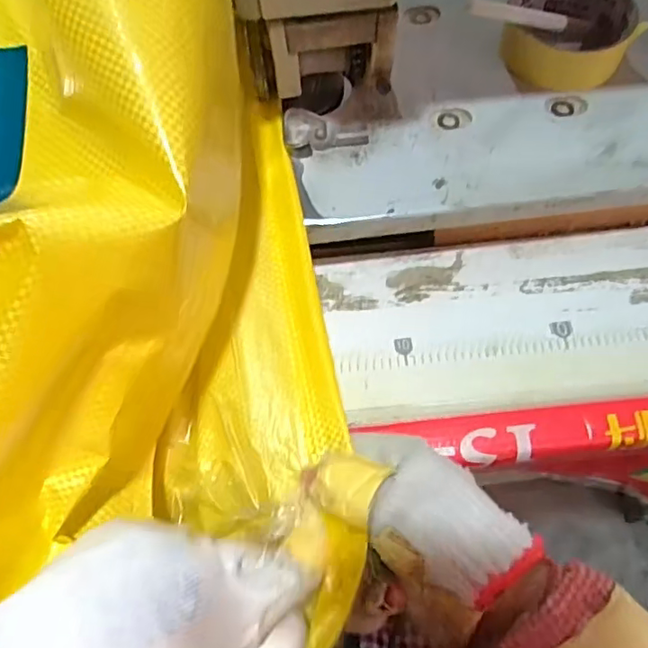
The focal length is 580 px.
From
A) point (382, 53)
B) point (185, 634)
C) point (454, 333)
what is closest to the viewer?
point (185, 634)

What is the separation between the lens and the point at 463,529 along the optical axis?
0.783 ft

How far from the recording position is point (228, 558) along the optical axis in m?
0.223

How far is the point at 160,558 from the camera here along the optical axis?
207 millimetres

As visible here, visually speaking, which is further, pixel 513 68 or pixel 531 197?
pixel 513 68

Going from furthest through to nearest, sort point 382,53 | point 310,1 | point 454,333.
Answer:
point 454,333, point 382,53, point 310,1

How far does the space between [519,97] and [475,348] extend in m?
0.169

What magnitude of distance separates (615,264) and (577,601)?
0.232 m

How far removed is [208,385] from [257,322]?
4.2cm

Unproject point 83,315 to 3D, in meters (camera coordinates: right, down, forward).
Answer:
(-0.086, -0.003, 0.209)

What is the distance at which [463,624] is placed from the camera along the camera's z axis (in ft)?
0.788

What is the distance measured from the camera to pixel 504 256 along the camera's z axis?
386 mm

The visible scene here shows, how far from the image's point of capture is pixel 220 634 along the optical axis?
0.653ft

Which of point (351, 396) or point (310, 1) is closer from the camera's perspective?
point (310, 1)

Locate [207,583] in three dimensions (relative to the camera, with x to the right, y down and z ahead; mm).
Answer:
(-41, 91, 204)

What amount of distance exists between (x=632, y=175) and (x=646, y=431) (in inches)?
5.99

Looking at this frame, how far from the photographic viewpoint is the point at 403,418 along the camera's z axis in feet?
1.110

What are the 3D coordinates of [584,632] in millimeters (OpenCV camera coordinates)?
(103, 122, 227)

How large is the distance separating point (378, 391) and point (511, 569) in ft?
0.444

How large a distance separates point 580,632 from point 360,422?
0.492 ft

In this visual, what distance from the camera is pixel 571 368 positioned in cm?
35.0

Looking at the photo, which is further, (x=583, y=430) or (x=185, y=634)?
(x=583, y=430)

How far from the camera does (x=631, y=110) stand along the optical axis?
363 mm
